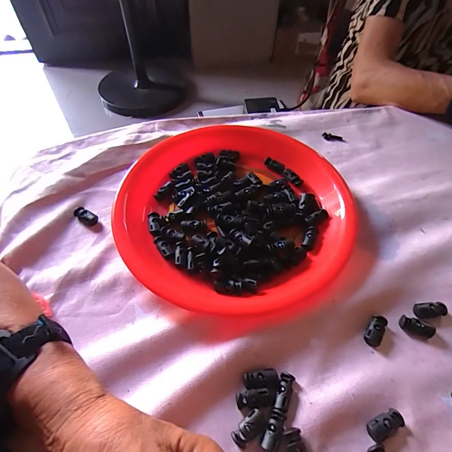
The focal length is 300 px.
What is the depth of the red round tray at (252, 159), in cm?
34.2
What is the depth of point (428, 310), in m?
0.28
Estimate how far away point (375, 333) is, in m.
0.27
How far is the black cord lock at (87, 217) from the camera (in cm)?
33.9
